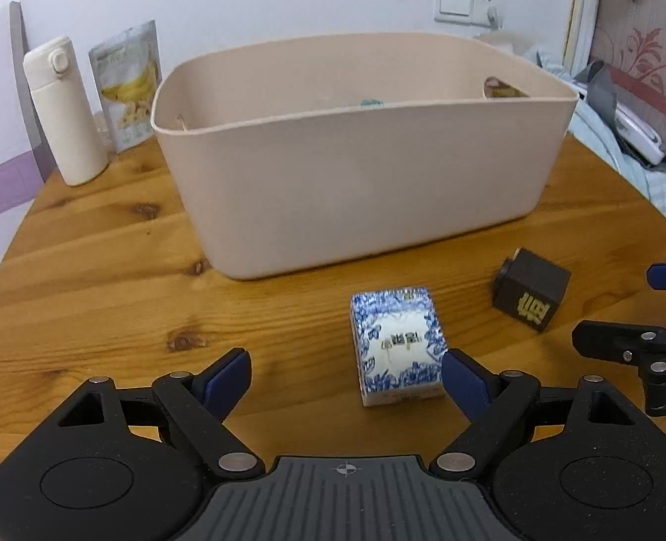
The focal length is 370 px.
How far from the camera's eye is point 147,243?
28.7cm

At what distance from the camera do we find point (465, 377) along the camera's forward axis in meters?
0.11

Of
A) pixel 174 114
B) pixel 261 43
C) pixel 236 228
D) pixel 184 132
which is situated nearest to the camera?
pixel 184 132

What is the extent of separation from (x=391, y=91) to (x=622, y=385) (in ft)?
1.14

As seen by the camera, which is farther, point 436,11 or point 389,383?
point 436,11

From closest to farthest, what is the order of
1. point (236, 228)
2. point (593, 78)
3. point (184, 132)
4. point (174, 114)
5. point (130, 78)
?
point (184, 132)
point (236, 228)
point (174, 114)
point (130, 78)
point (593, 78)

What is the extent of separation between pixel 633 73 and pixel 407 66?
65.9 centimetres

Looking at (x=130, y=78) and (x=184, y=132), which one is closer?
(x=184, y=132)

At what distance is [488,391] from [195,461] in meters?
0.08

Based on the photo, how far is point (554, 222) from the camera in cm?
28.9

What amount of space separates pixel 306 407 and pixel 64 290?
0.752 ft

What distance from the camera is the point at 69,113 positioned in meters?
0.31

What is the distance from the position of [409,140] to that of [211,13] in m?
0.56

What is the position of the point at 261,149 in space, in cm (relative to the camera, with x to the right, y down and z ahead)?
(-3.4, -5.7, 16.7)

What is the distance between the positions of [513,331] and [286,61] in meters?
0.30

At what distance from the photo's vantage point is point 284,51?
30.5 centimetres

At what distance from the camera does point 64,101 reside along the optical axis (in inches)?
11.57

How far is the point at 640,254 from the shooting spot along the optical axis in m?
0.26

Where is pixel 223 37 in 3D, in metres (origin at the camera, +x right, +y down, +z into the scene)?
(-0.199, -0.412, 0.545)

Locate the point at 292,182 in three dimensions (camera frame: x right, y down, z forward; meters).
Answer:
(-0.021, -0.045, 0.187)

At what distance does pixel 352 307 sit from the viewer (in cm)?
21.2

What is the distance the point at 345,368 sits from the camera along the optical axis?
205 millimetres
